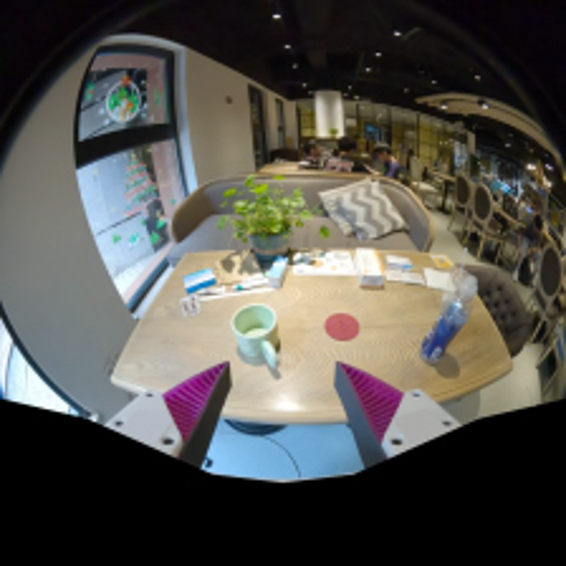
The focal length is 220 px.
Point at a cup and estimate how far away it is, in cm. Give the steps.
Location: (253, 327)
Edges: (255, 304), (255, 357)
Size in the image = 357 − 304 = 53 px
True size ≈ 12.5 cm
Depth = focal length × true size ÷ size in the image = 220 × 12.5 ÷ 53 = 51.9 cm
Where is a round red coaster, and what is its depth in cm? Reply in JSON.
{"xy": [339, 327], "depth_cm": 54.5}
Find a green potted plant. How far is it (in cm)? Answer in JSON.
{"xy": [264, 216], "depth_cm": 67.9}
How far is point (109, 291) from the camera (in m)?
0.861
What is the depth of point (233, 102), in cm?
213.3
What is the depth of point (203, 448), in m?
0.075
